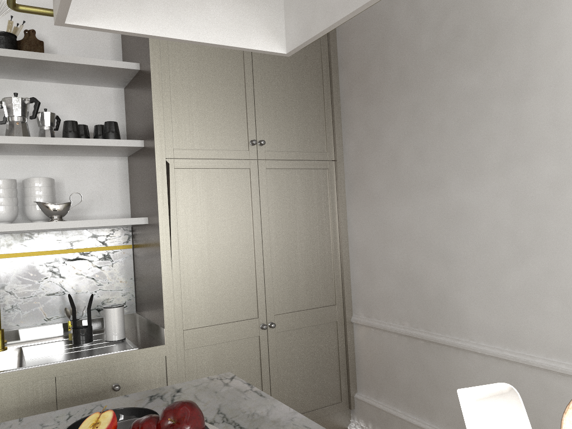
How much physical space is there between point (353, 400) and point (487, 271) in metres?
1.18

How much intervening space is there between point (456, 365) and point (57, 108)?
2.27 m

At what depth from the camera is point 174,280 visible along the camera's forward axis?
7.45 feet

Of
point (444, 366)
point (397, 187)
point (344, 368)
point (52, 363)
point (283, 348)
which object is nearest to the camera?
point (52, 363)

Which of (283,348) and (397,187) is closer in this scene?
(397,187)

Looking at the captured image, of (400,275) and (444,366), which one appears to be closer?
(444,366)

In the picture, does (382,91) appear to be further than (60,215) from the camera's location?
Yes

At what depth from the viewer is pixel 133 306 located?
266 cm

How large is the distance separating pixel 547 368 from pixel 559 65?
1.06 m

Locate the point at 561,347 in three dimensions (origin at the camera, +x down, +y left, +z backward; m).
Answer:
(0.46, -0.96, -1.72)

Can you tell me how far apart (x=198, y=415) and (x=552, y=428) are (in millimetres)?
1575

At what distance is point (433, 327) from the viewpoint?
2.24m

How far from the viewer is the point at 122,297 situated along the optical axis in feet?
8.64

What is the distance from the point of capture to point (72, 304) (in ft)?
7.72

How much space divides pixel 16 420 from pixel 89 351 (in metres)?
0.98

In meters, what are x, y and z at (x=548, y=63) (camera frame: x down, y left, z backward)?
(-0.52, -0.91, -1.72)

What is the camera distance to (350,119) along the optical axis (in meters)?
2.69

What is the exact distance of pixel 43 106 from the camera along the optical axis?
2.49 meters

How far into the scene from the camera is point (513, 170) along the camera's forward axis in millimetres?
1852

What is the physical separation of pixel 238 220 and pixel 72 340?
3.25 feet

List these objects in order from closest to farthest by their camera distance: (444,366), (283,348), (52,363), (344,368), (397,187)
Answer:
(52,363) < (444,366) < (397,187) < (283,348) < (344,368)

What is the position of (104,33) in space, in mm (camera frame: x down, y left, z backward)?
(-971, 971, -2654)

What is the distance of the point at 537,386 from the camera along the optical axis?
1808 mm
